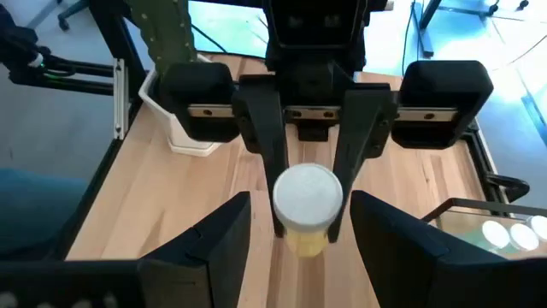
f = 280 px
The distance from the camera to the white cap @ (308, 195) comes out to 4.1 in.
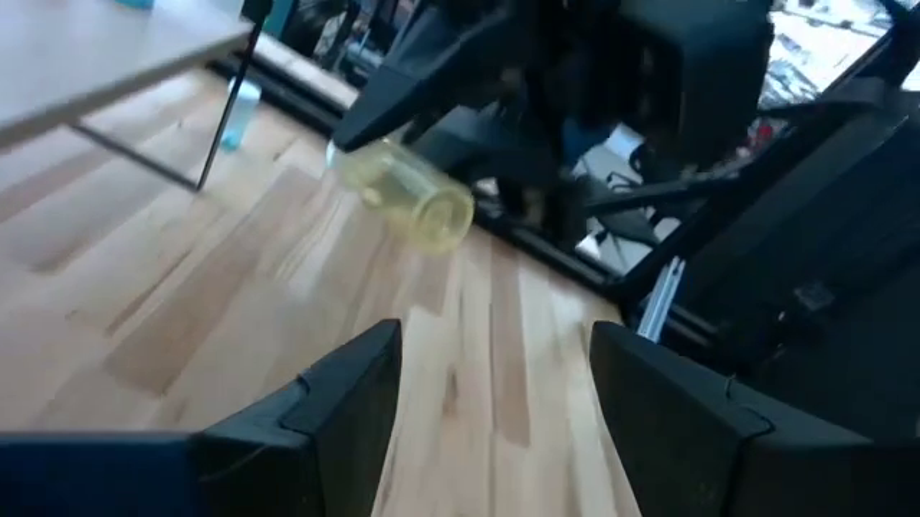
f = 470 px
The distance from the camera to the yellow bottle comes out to 6.7 in.
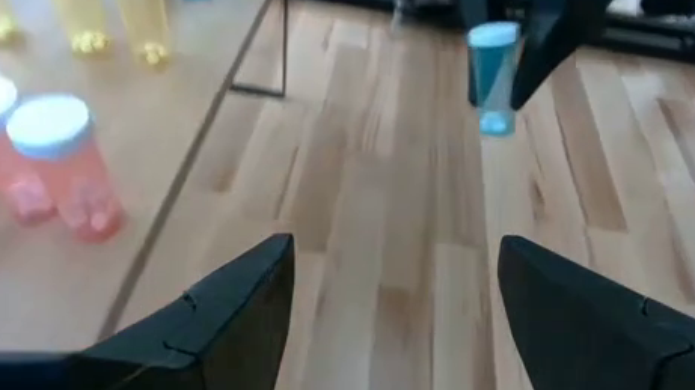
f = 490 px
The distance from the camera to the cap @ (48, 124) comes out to 6.7 in.
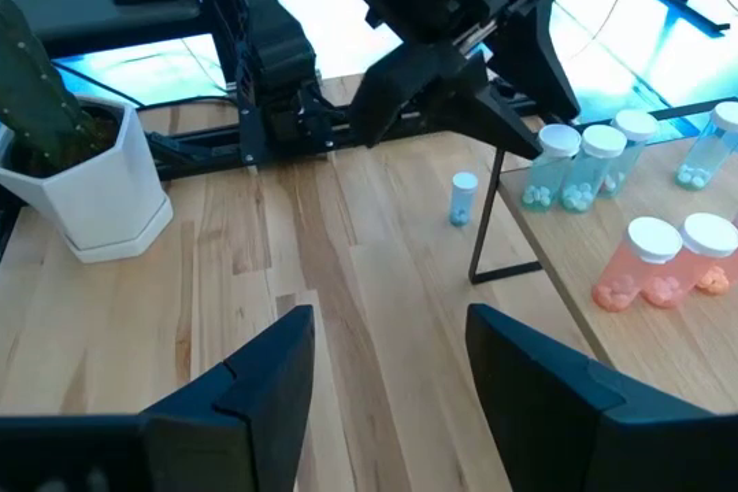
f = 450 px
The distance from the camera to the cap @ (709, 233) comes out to 9.2 in.
